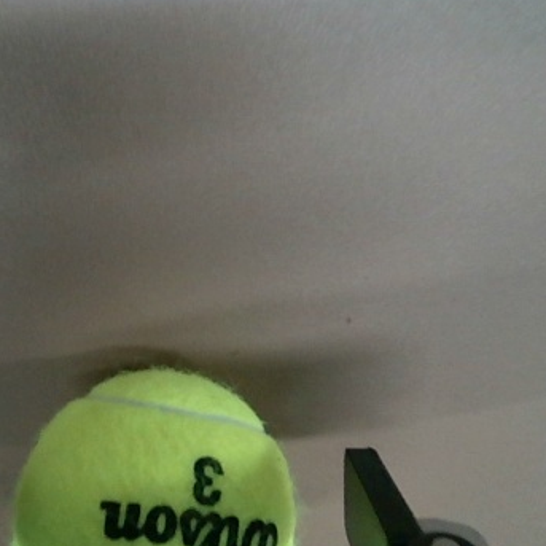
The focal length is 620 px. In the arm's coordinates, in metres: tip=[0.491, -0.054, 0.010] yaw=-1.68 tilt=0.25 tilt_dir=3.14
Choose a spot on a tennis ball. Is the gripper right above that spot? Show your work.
Tennis ball: pixel (156, 511)
Where the gripper would land: (164, 431)
Offset right in the image ≈ 0.000 m
Offset up in the image ≈ 0.021 m (measured in the arm's xy plane; from this camera angle, the point appears below the landing spot)
Image right, in the arm's axes = (cos(yaw), sin(yaw)) = (cos(-1.68), sin(-1.68)) = (-0.109, -0.994)
Image up, in the arm's axes = (-sin(yaw), cos(yaw)) = (0.994, -0.109)
Move = offset right · image right + offset up · image up = 0.000 · (-0.109, -0.994) + 0.021 · (0.994, -0.109) = (0.021, -0.002) m
New position = tip + move = (0.491, -0.054) + (0.021, -0.002) = (0.512, -0.056) m
Distance to move = √(0.021² + (-0.002)²) = 0.021 m
Lined up (within 0.02 m)? 0.021 ≥ 0.02, so no
